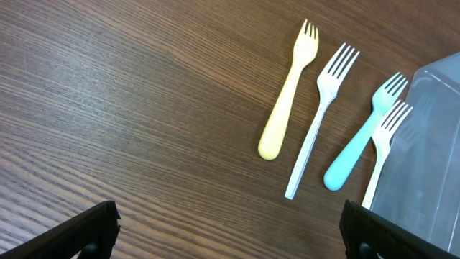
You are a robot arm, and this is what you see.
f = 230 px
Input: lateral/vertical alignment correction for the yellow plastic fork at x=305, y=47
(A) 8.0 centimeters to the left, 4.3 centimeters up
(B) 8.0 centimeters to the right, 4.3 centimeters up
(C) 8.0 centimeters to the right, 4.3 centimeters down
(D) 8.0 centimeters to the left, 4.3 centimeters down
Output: (B) 8.0 centimeters to the right, 4.3 centimeters up
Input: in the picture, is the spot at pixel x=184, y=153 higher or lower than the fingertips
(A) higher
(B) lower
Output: (A) higher
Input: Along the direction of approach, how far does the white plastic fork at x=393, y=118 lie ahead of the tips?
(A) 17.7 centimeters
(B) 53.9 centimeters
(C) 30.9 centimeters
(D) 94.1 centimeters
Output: (A) 17.7 centimeters
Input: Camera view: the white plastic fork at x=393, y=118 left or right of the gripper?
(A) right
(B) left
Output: (A) right
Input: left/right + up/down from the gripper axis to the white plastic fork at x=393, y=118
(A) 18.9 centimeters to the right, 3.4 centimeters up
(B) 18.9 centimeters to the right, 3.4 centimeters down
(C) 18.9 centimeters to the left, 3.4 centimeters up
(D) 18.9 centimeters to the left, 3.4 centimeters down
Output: (B) 18.9 centimeters to the right, 3.4 centimeters down
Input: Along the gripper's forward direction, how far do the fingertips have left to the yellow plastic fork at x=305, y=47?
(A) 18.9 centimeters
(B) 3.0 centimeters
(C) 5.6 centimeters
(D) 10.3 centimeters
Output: (A) 18.9 centimeters
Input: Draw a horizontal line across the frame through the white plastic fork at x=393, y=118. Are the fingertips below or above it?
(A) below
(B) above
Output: (A) below
